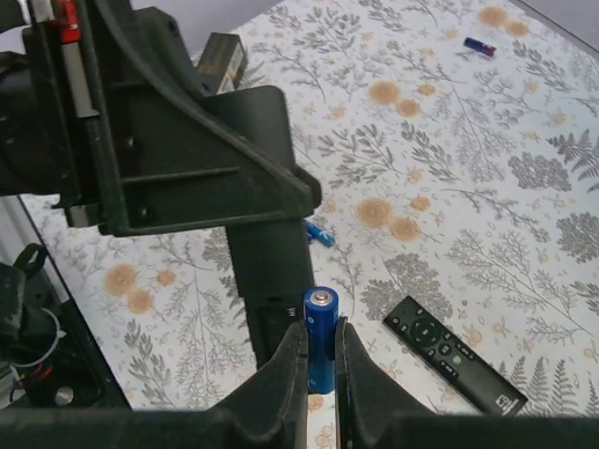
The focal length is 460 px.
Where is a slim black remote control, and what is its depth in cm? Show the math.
Position in the image: (424, 333)
Opposite edges: (442, 375), (467, 347)
Apparent size = √((467 − 442)² + (375 − 347)²) = 38 px
Real size ≈ 3.7 cm
Depth = focal length × real size ÷ apparent size = 460 × 3.7 ÷ 38 = 44.8 cm
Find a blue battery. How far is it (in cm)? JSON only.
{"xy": [321, 299], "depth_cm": 13.4}
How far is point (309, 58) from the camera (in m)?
0.63
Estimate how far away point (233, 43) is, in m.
0.59
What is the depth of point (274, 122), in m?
0.20
